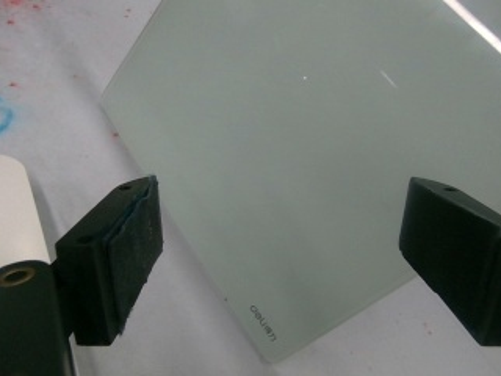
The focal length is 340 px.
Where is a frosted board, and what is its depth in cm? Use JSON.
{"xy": [293, 102], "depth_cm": 17.4}
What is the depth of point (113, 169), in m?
0.224
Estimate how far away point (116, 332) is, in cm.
7.1
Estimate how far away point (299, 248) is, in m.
0.178
